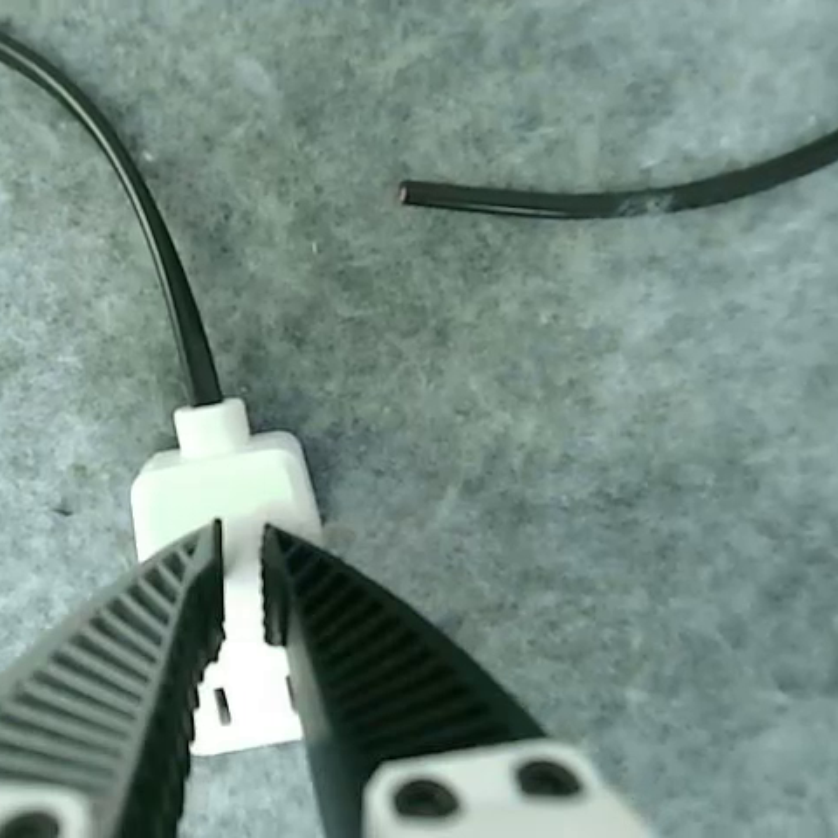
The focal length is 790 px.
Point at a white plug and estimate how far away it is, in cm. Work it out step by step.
Pixel: (245, 479)
Opposite edges: (202, 408), (271, 743)
Size in the image = √((271 − 202)² + (743 − 408)²) = 342 px
Physical size ≈ 5.4 cm
Distance from the camera = focal length × physical size ÷ size in the image = 790 × 5.4 ÷ 342 = 12.5 cm
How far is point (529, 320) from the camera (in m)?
0.120
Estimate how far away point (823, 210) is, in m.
0.115
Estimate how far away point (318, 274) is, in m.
0.119
